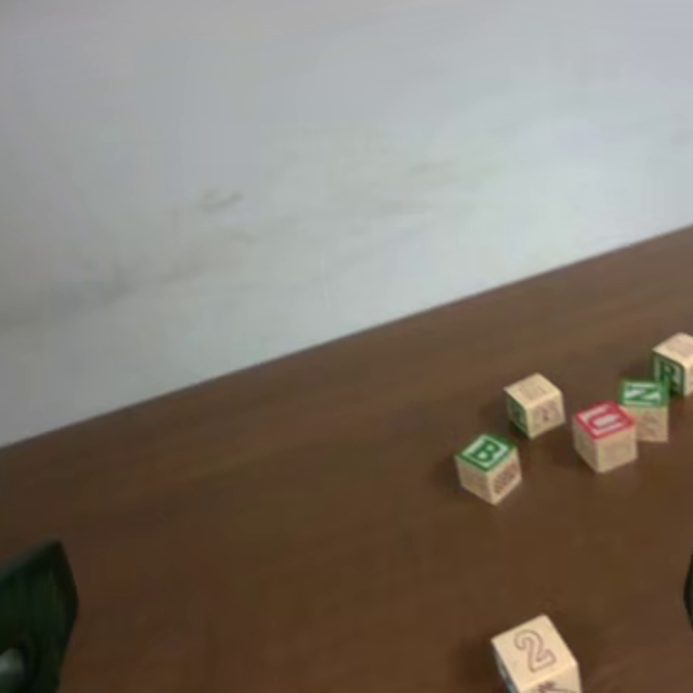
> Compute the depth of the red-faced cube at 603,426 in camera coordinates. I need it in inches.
Around 16.1 in
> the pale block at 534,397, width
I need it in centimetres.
Around 4.2 cm
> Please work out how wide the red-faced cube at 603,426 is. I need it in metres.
Around 0.042 m
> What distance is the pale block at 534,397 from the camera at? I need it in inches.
Around 17.7 in
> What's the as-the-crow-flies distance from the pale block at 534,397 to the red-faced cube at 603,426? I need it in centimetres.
Around 5.7 cm
